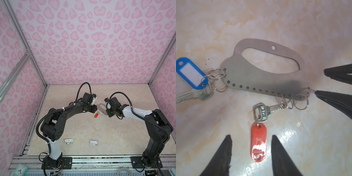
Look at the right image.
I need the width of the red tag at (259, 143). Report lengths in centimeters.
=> Width-wise, the red tag at (259, 143) comes in at 2.3 centimeters.
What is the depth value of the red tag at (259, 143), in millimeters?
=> In this image, the depth of the red tag at (259, 143) is roughly 153 millimeters.
